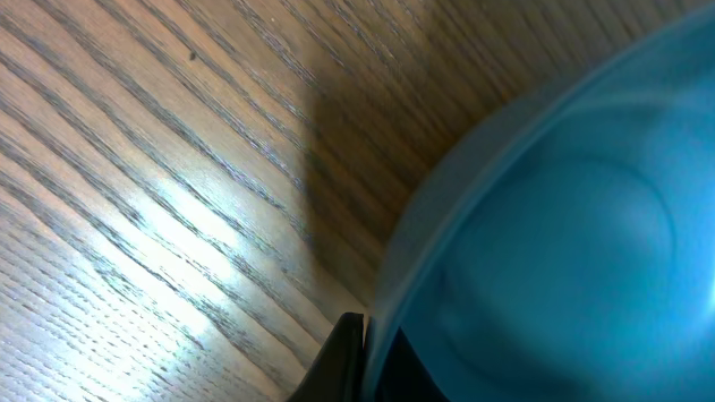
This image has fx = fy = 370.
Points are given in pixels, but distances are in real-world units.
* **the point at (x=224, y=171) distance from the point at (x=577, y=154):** 4.4 inches.
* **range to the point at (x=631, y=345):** 5.4 inches.
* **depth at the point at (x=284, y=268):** 4.9 inches.
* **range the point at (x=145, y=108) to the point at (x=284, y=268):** 2.5 inches.
